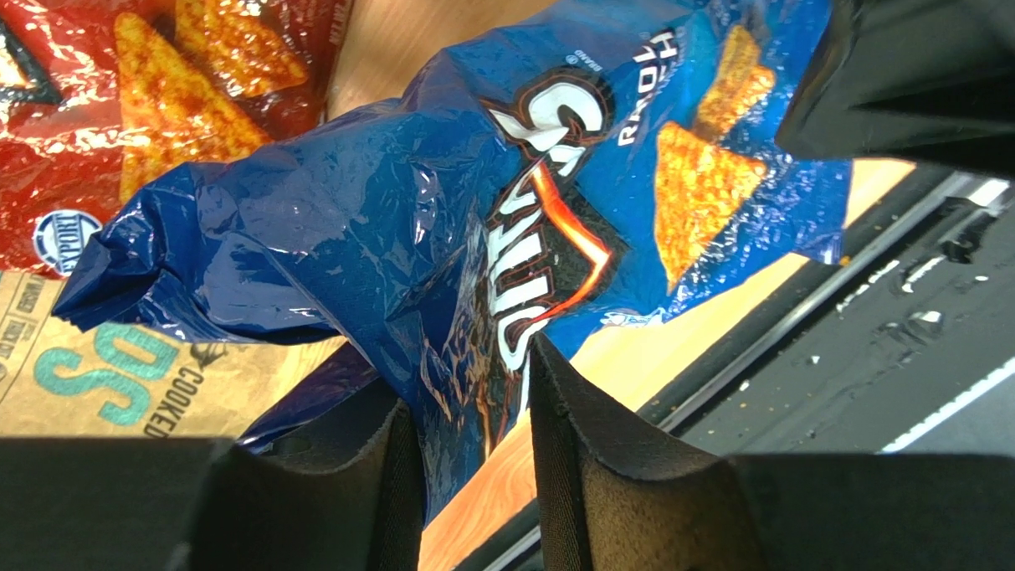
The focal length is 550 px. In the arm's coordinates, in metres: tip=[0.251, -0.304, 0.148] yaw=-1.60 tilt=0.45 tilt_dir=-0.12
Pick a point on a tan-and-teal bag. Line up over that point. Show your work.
Tan-and-teal bag: pixel (82, 369)
Where the gripper would land: (484, 344)
Gap right in the picture ≈ -0.194 m
Gap up in the picture ≈ -0.075 m
Picture right, in the arm's axes = (cos(yaw), sin(yaw)) = (cos(-1.60), sin(-1.60)) = (-0.029, -1.000)
Picture up, in the arm's axes = (-sin(yaw), cos(yaw)) = (1.000, -0.029)
Move = gap right * picture right + gap up * picture up = -0.194 * (-0.029, -1.000) + (-0.075) * (1.000, -0.029) = (-0.069, 0.196) m
New position = tip + move = (0.251, -0.304) + (-0.069, 0.196) = (0.182, -0.108) m
Length of the move = sqrt((-0.069)^2 + 0.196^2) = 0.208 m
Lined up before moving (within 0.02 m)? 0.208 >= 0.02, so no
